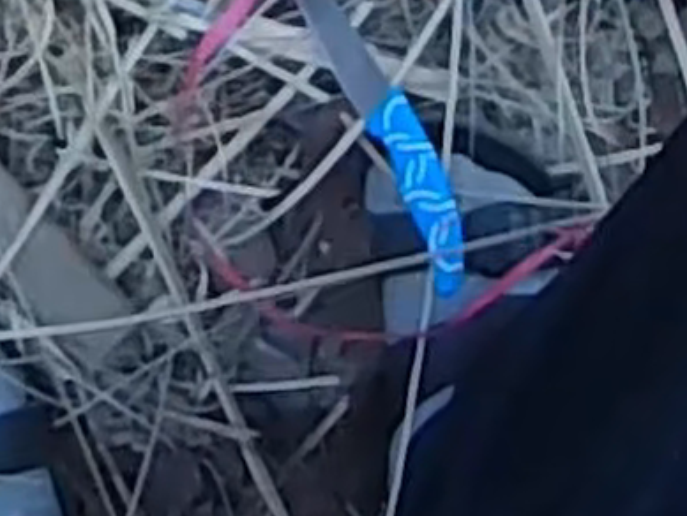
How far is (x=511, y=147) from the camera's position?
0.68 meters

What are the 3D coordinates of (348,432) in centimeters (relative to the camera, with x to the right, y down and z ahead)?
(0.3, 8.7, 70.7)

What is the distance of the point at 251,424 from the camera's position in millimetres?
684

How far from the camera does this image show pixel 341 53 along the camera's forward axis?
2.208ft

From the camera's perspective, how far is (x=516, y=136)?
677 mm

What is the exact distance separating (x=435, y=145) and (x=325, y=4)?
0.297 feet

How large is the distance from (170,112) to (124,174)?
0.127ft

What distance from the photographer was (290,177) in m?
0.68

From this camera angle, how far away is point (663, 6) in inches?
26.71

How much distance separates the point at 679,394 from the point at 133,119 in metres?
0.34

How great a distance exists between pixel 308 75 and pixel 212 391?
0.16 meters

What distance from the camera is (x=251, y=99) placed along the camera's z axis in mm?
689

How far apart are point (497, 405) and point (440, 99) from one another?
0.536ft

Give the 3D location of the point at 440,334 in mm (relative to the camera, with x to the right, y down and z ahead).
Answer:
(44, 35, 636)

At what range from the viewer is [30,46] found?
66.2cm

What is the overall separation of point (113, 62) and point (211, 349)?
14.3 centimetres

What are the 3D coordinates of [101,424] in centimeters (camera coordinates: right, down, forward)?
(-11.4, 7.9, 67.7)

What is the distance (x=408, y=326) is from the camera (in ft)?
2.13
